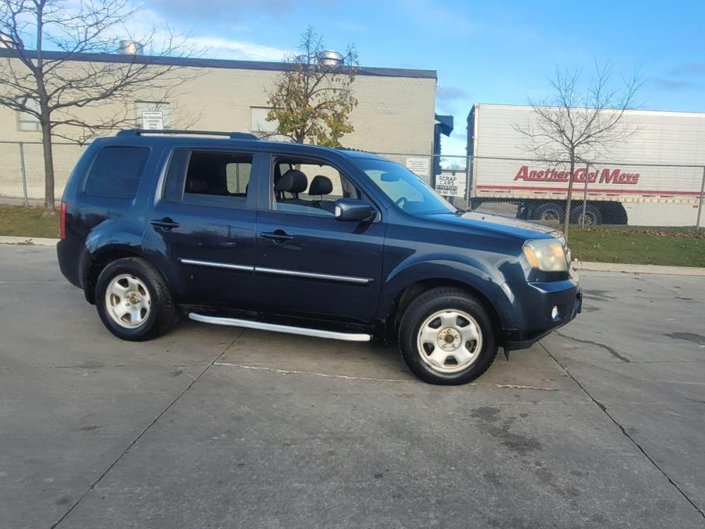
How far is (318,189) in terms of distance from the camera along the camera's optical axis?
4.86 meters

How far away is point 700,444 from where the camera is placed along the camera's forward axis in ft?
11.2

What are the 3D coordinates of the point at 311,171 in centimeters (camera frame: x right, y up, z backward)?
(-40, 91, -547)

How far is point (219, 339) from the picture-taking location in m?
5.43

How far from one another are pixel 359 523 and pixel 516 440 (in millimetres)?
1315

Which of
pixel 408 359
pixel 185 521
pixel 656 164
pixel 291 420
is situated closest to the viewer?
pixel 185 521

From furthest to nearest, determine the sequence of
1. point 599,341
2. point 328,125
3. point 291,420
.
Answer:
point 328,125 > point 599,341 > point 291,420

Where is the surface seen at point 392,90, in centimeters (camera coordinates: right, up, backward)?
(166, 714, -2278)

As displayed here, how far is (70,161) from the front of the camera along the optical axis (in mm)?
23049

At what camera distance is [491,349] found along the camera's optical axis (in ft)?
13.7

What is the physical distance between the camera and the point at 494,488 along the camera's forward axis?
2900 mm

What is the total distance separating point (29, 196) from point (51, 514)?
24231 millimetres

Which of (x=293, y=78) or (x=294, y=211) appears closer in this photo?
(x=294, y=211)

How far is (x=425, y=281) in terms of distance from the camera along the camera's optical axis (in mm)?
4333

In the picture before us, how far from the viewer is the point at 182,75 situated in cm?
2283

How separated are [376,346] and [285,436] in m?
2.04

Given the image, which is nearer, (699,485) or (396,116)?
(699,485)

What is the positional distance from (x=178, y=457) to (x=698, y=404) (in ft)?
12.1

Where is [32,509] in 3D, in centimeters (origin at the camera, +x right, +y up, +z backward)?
(-150, -115, -268)

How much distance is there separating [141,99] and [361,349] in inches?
825

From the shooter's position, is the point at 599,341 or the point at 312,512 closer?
the point at 312,512

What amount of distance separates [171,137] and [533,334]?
3.65 meters

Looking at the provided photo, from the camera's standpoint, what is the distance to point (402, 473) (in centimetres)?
304
